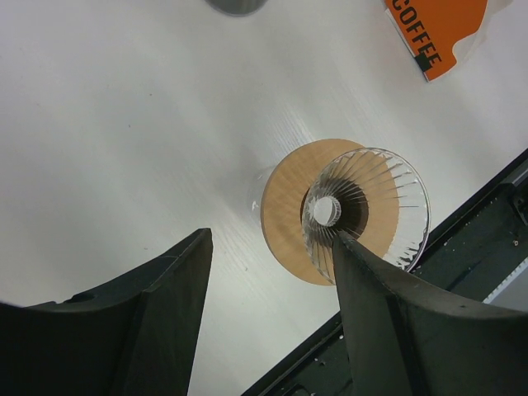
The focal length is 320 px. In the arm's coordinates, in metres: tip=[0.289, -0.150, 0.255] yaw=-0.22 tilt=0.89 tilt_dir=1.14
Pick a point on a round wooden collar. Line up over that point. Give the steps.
Round wooden collar: at (292, 177)
Where the gripper would land: (221, 214)
Error right in the picture ≈ 0.040 m
Error up in the picture ≈ 0.035 m
Picture right, in the arm's axes = (cos(yaw), sin(yaw)) = (cos(-0.22), sin(-0.22)) = (0.976, -0.218)
Picture up, in the arm's axes = (-sin(yaw), cos(yaw)) = (0.218, 0.976)
Move = error right × picture right + error up × picture up = 0.040 × (0.976, -0.218) + 0.035 × (0.218, 0.976) = (0.047, 0.025) m
Goal = tip + move = (0.289, -0.150) + (0.047, 0.025) = (0.336, -0.125) m
Length of the move = √(0.047² + 0.025²) = 0.053 m
Lined up already (within 0.02 m)? 0.053 ≥ 0.02, so no
